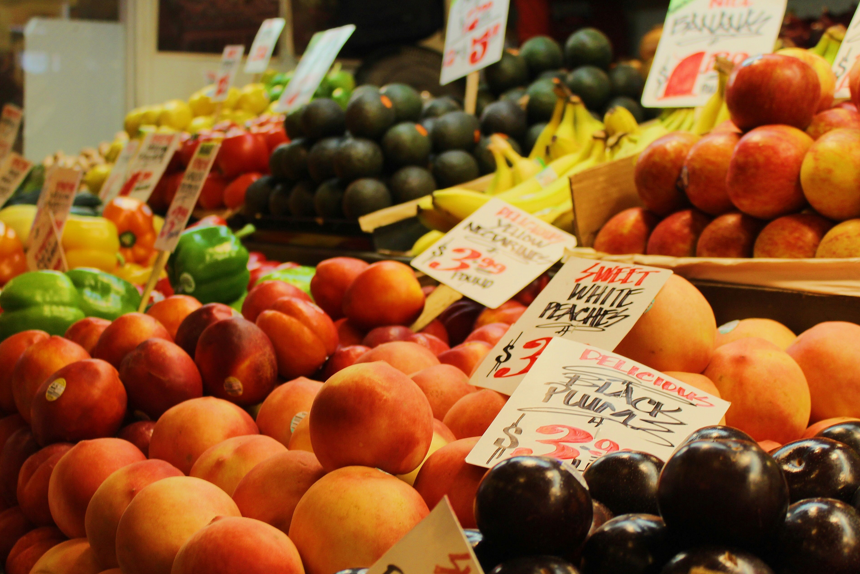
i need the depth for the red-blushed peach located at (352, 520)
It's about 62.9 cm away.
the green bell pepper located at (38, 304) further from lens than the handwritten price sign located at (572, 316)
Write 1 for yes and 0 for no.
1
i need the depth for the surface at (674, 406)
Around 69.5 cm.
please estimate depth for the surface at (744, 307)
It's roughly 95.9 cm from the lens.
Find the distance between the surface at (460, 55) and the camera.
Estimated at 156.5 cm.
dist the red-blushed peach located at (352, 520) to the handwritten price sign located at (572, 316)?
It comes to 25.2 cm.
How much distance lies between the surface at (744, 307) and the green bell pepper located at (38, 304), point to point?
Somewhere around 61.2 cm.
